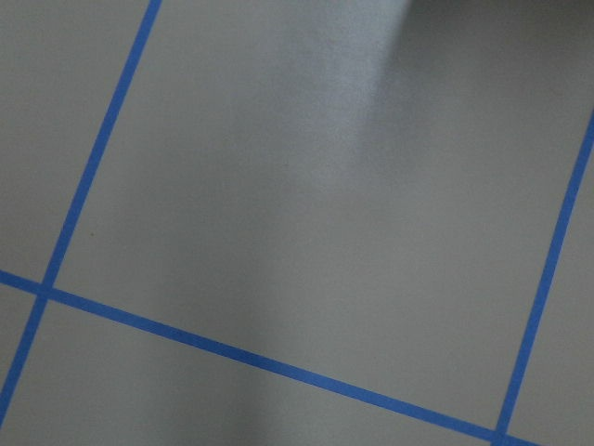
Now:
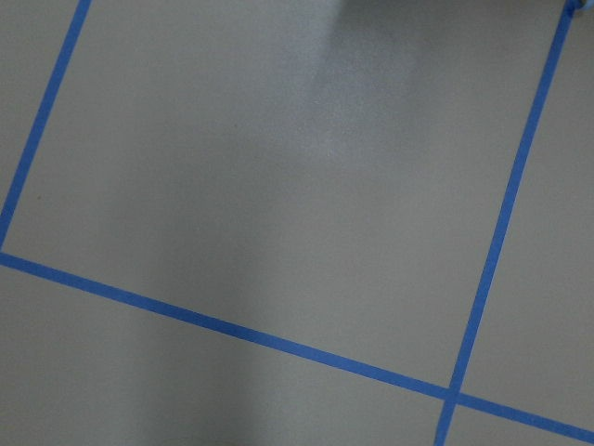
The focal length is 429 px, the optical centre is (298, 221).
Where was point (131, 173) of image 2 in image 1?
[182, 212]
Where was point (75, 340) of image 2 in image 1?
[125, 377]
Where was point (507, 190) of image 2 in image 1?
[553, 232]
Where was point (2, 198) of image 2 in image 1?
[55, 235]
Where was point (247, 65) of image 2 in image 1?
[297, 106]
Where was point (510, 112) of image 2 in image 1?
[556, 155]
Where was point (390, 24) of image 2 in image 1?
[438, 67]
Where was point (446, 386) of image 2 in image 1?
[492, 427]
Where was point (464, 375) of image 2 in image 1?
[510, 417]
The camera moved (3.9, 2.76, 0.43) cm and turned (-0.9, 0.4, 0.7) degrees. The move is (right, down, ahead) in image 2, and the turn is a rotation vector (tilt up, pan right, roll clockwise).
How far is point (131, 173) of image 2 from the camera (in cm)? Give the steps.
Same point in image 1: (182, 212)
Lens distortion: small
Corrected for the turn = (182, 212) rotated by (0.9, -0.4, -0.7) degrees = (179, 207)
Parallax in x = 179 - 131 = 48 px
Pixels from centre = 179 - 298 = -119 px
Depth = (focal length * move right - pixels from centre * move ahead) / parallax = (429 * 3.9 - (-119) * 0.43) / 48 = (1673.1 - (-51.17)) / 48 = 1724.27 / 48 = 35.9 cm
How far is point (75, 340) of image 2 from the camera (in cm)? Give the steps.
Same point in image 1: (125, 377)
Lens distortion: small
Corrected for the turn = (125, 377) rotated by (0.9, -0.4, -0.7) degrees = (124, 372)
Parallax in x = 124 - 75 = 49 px
Pixels from centre = 124 - 298 = -174 px
Depth = (focal length * move right - pixels from centre * move ahead) / parallax = (429 * 3.9 - (-174) * 0.43) / 49 = (1673.1 - (-74.82)) / 49 = 1747.92 / 49 = 35.7 cm
